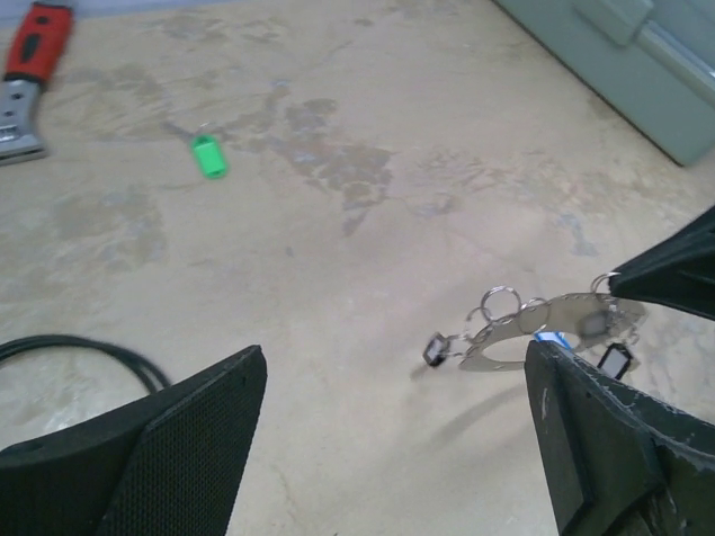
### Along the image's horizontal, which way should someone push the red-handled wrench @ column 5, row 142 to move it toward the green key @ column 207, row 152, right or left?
right

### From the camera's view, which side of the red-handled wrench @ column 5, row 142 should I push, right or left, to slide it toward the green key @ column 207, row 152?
left

